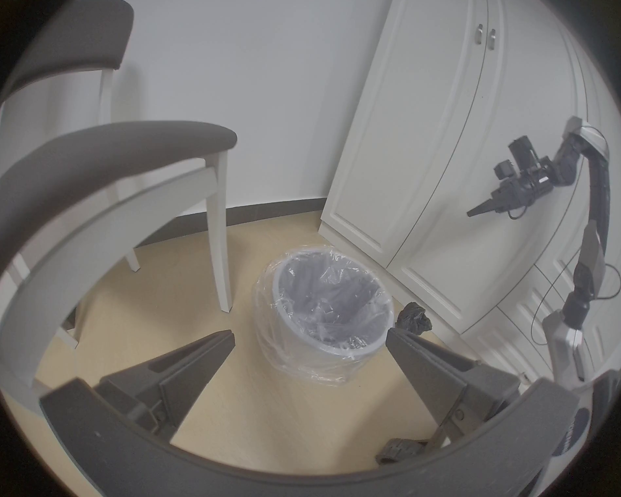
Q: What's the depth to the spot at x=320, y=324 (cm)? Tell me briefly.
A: The estimated depth of the spot at x=320, y=324 from the camera is 37.8cm.
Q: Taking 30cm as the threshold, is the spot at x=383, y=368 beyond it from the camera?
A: yes
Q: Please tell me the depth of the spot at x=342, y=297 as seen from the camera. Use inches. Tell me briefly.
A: In this image, the depth of the spot at x=342, y=297 is roughly 15.7in.
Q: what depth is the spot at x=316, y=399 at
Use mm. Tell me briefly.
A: From the viewpoint of this photo, the spot at x=316, y=399 is 319mm away.
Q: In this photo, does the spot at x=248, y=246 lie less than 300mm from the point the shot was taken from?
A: no
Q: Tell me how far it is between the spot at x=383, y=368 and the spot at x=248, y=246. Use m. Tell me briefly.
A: The estimated distance from the spot at x=248, y=246 to the spot at x=383, y=368 is 0.651m.
